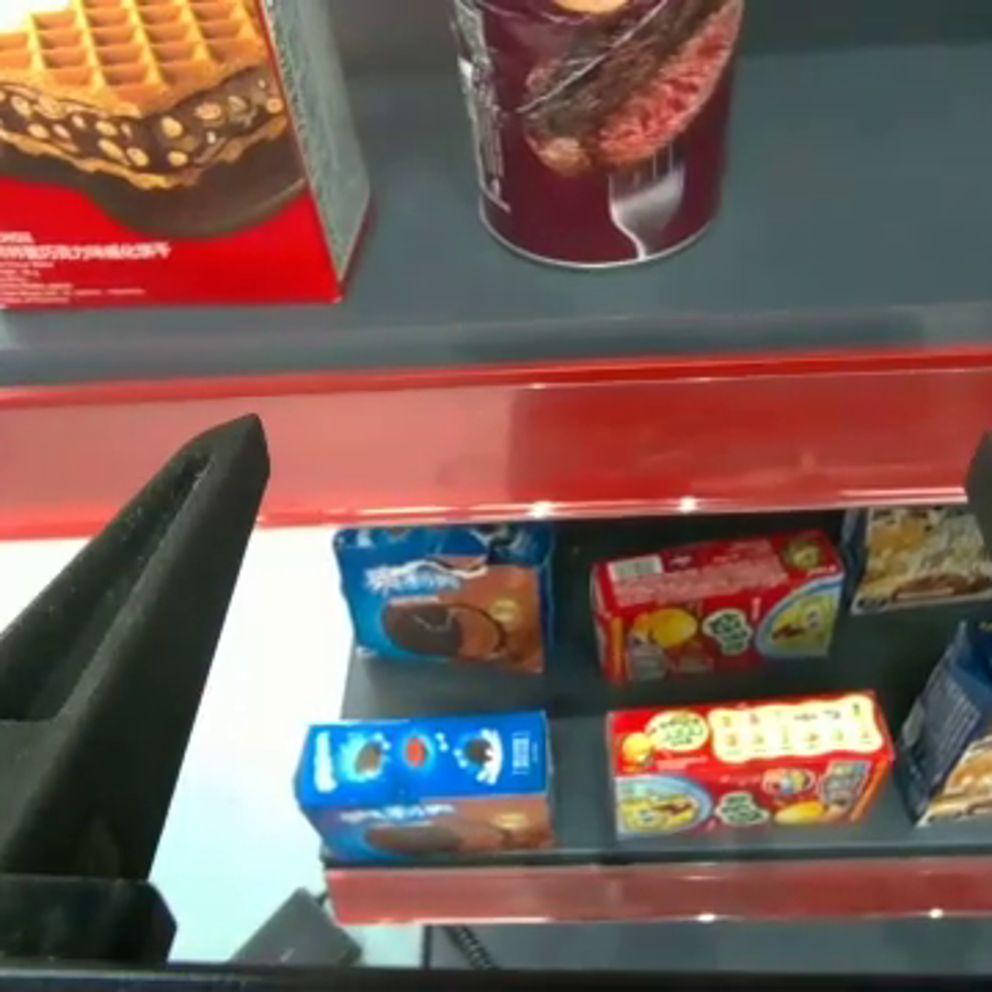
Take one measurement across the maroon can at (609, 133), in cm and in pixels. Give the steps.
Real span ≈ 6.3 cm
Edges: (472, 133), (726, 133)
Apparent span = 726 - 472 = 254 px
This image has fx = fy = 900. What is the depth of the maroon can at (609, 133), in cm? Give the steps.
Distance = focal length · real span / apparent span = 900 · 6.3 / 254 = 22.3 cm
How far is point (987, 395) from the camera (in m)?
0.215
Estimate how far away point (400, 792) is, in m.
0.496
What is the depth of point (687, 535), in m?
0.603
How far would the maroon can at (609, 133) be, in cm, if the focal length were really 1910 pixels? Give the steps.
Distance = focal length · real span / apparent span = 1910 · 6.3 / 254 = 47.4 cm
